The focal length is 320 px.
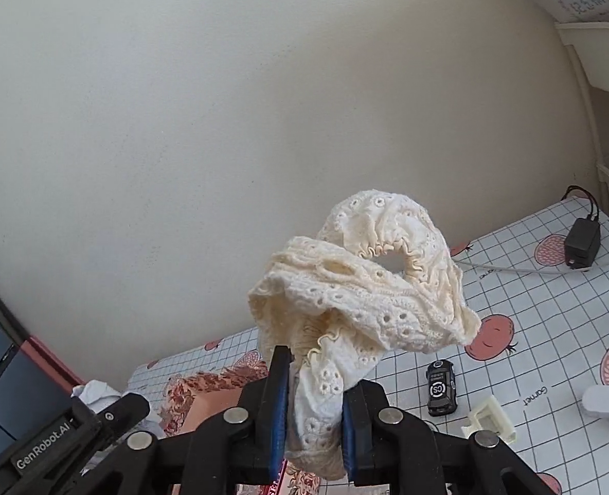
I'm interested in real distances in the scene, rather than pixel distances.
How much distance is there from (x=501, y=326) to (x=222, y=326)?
66.9 cm

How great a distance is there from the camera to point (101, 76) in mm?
498

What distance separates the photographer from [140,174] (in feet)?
1.995

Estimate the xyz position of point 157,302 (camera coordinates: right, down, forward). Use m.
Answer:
(-0.411, 0.147, 0.808)

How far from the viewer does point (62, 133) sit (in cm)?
58.0

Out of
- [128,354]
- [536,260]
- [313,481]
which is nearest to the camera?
[313,481]

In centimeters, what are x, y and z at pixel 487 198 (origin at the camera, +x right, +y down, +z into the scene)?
(33.3, -9.5, 50.4)

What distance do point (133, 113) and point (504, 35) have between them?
69.3 cm

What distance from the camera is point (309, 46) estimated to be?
0.433m

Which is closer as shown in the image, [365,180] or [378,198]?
[378,198]

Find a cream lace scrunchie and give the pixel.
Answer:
(362, 300)

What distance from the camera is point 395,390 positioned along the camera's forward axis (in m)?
0.360

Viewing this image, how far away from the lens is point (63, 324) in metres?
1.037

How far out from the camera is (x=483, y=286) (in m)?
0.405

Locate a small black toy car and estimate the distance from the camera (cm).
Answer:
(441, 388), 29.6 cm

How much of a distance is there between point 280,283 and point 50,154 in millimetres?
886

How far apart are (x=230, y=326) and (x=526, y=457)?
72.8 centimetres

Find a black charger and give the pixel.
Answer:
(581, 241)

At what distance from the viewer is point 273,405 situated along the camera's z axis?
0.078m

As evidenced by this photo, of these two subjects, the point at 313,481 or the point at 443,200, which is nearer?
the point at 313,481
